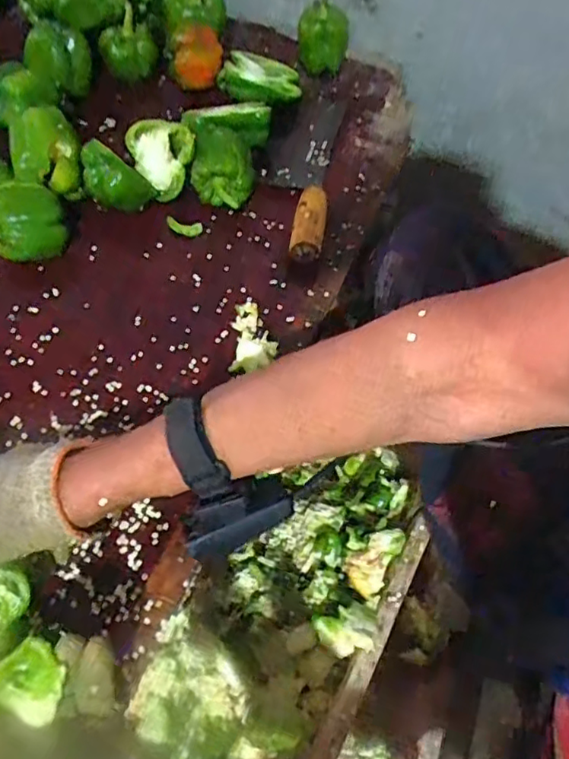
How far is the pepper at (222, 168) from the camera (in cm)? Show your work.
Edge pixels: (222, 127), (222, 207)
True size ≈ 8.0 cm
Apparent size = 207 - 127 = 80 px
Focal length ≈ 600 px
Distance from the camera = focal length * true size / apparent size = 600 * 8.0 / 80 = 60.0 cm
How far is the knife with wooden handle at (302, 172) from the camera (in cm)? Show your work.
Edge pixels: (318, 95), (289, 258)
True size ≈ 17.3 cm
Apparent size = sqrt((318 - 289)^2 + (258 - 95)^2) = 166 px
Distance from the camera = focal length * true size / apparent size = 600 * 17.3 / 166 = 62.5 cm
